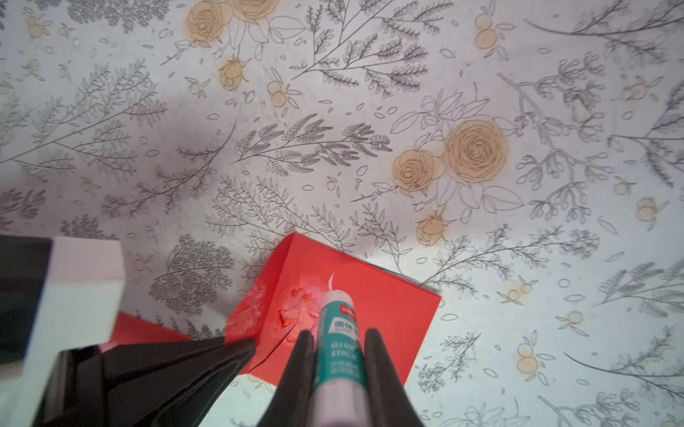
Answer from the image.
In camera coordinates, pixel <315, 135> has a depth of 16.1 cm.
From where the picture was taken, pixel <545, 75> is about 14.6 cm away.
Of pixel <155, 30> and the glue stick at <339, 326>, the one with the larger depth is pixel <155, 30>.
The depth of pixel <94, 214> is 18.7 cm.
Pixel <168, 20> has a depth from the camera of 16.6 cm.
Measured point to point, pixel <315, 135> and the glue stick at <339, 326> are 11.9 cm apart.
From pixel <545, 75> to pixel <348, 216> it is 14.7 cm.
